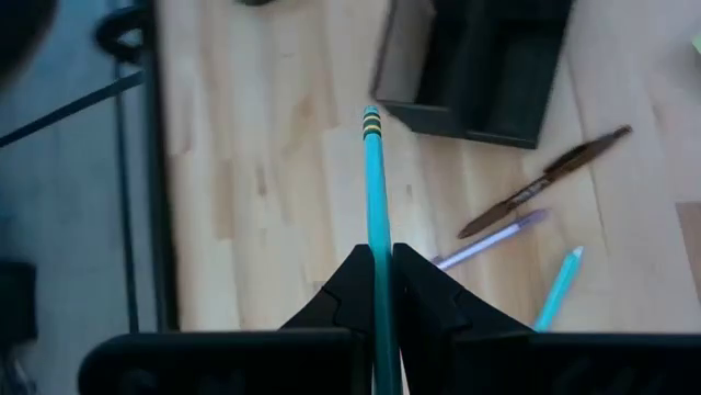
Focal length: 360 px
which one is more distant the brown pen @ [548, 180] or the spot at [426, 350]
The brown pen @ [548, 180].
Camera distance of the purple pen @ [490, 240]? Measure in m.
~0.282 m.
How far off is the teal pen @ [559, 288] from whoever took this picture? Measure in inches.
~10.2 in.
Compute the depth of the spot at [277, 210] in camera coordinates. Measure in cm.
~37.3 cm.
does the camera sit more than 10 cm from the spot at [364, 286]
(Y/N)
N.
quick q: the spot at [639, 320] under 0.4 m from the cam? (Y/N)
Y.
